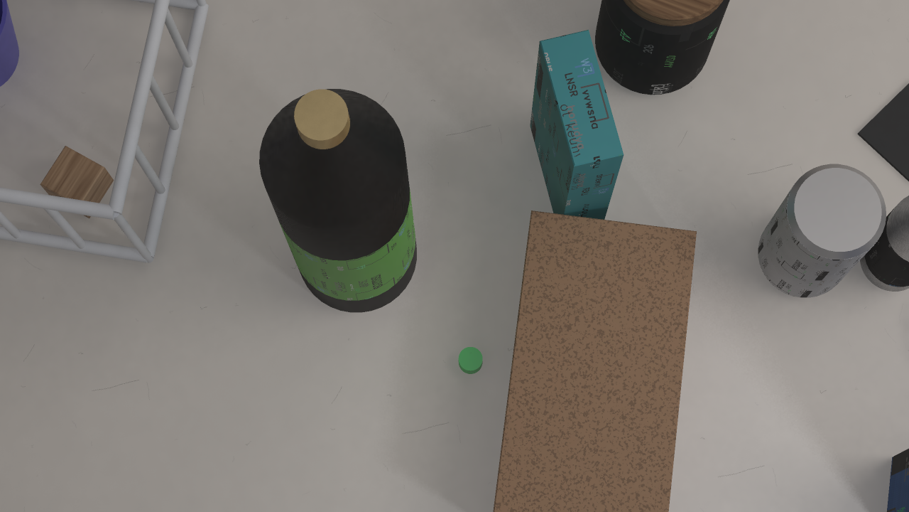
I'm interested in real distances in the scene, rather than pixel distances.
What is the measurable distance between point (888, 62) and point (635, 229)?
0.843 ft

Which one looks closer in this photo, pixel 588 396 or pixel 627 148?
pixel 588 396

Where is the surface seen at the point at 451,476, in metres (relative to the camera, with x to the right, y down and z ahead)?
(-0.002, 0.157, 1.177)

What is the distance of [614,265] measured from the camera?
1.149 meters

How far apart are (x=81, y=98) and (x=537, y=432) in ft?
1.423

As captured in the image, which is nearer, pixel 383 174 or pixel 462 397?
pixel 383 174

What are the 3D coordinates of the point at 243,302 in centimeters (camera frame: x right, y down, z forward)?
(-15.4, 3.4, 121.0)

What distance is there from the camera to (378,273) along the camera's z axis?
3.653ft

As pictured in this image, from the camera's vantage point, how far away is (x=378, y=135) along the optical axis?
0.968 m

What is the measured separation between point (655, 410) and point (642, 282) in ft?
0.294

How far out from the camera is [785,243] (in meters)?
1.124

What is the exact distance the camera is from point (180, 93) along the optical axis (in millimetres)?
1238

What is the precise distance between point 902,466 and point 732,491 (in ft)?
0.387

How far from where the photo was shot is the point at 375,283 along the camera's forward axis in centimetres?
113.3

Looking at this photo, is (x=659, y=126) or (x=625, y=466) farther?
(x=659, y=126)

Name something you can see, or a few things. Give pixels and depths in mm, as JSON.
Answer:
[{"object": "cap", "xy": [470, 360], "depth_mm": 1184}, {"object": "bottle", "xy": [342, 197], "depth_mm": 963}]

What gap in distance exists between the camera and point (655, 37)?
113.3 cm

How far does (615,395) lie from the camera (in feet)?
3.696
